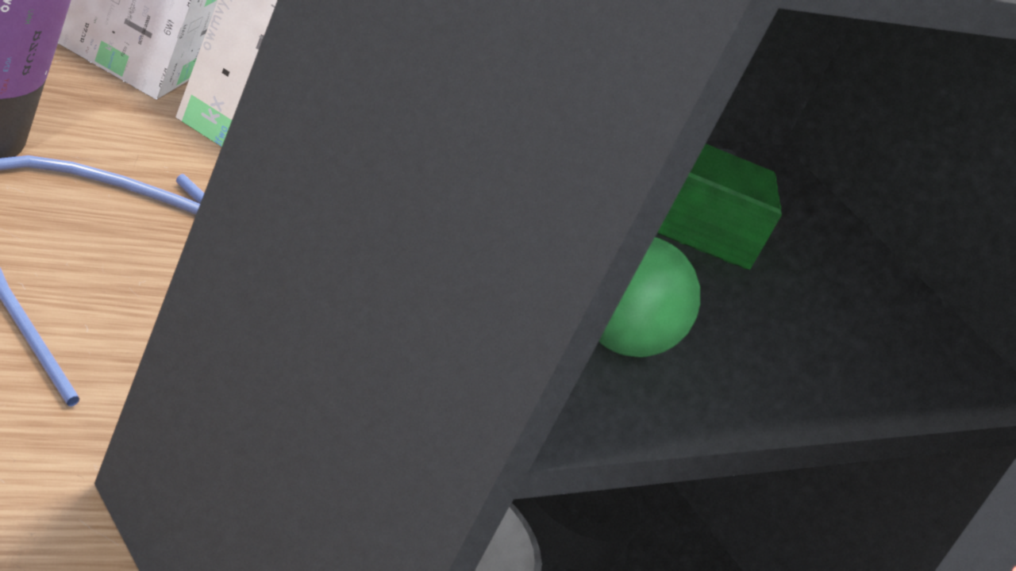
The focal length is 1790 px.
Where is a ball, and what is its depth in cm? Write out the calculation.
Position in the image: (655, 304)
Opposite edges: (633, 355), (686, 257)
Size in pixels = √((686 - 633)² + (355 - 257)²) = 111 px
Real size ≈ 3.6 cm
Depth = focal length · real size / size in pixels = 1790 · 3.6 / 111 = 58.1 cm
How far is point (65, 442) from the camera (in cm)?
72.7
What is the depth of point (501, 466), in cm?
51.2
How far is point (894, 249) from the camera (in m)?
0.754
